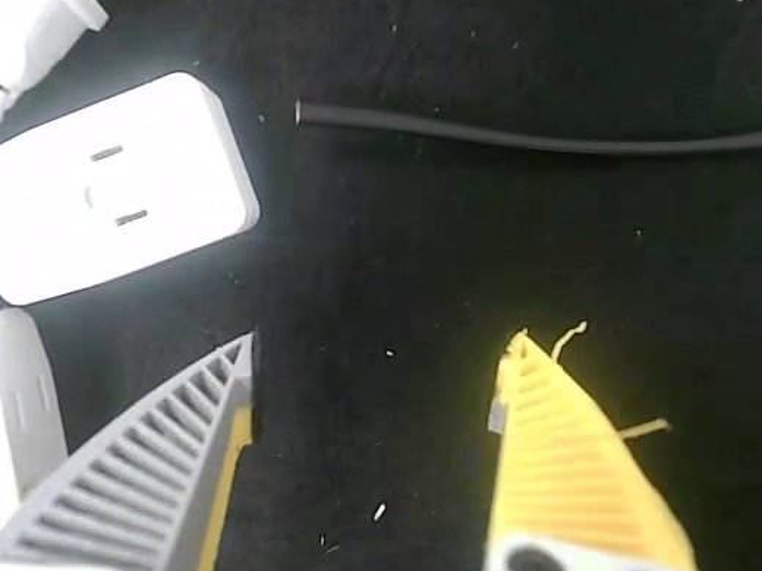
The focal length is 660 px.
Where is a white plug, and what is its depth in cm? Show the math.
Pixel: (132, 182)
Opposite edges: (62, 117), (120, 275)
Size in pixels = sqrt((120 - 62)^2 + (275 - 117)^2) = 168 px
Real size: about 3.0 cm
Distance from the camera = focal length * real size / size in pixels = 660 * 3.0 / 168 = 11.8 cm
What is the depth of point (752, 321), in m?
0.148
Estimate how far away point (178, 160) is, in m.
0.120
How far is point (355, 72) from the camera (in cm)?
14.2
